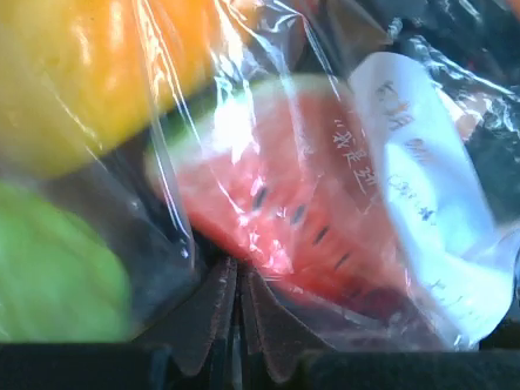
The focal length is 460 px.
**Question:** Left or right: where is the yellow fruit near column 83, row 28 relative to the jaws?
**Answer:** left

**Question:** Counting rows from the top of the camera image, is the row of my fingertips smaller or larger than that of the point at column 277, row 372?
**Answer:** smaller

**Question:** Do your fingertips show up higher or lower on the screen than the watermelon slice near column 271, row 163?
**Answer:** lower

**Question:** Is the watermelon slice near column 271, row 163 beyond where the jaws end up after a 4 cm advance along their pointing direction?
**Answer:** nope

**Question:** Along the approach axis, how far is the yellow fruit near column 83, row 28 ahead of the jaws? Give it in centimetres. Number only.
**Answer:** 4.9

